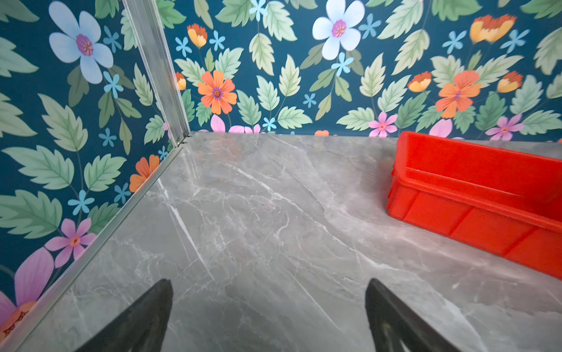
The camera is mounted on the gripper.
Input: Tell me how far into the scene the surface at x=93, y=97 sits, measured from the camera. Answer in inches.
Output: 11.5 inches
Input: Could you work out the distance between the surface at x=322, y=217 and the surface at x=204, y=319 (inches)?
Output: 6.7 inches
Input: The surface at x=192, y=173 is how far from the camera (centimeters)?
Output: 36.0 centimeters
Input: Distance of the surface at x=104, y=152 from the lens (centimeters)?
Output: 31.0 centimeters
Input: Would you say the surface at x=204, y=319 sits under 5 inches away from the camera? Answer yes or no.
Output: No
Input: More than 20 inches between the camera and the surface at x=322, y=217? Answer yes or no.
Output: No
